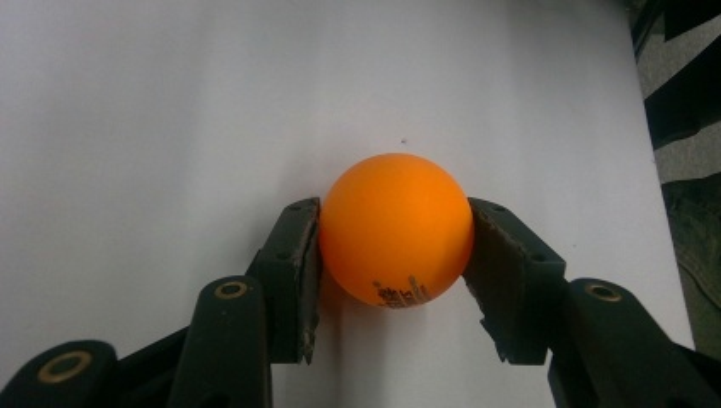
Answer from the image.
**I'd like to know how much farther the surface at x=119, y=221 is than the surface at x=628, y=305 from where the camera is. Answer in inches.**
1.6 inches

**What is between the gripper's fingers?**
An orange ball is between the gripper's two fingers.

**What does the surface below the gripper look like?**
It is a plain, smooth, whitish-grey surface.

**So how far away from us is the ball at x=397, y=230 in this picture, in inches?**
2.8 inches

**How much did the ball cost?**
I can't tell the ball's price from the photo.

